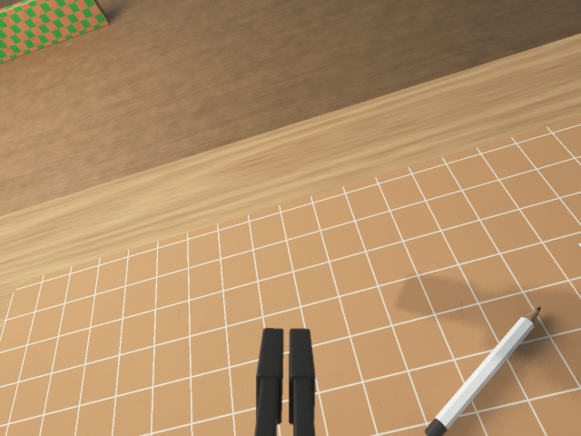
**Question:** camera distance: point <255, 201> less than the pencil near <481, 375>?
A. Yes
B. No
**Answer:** B

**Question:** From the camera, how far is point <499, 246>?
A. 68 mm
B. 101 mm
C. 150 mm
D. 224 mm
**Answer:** D

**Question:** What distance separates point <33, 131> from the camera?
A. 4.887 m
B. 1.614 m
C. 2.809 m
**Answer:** B

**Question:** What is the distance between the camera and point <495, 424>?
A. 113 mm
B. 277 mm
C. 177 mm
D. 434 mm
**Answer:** C

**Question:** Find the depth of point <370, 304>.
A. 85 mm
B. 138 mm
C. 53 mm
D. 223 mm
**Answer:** D

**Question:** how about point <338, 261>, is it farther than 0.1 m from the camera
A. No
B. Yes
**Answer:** B

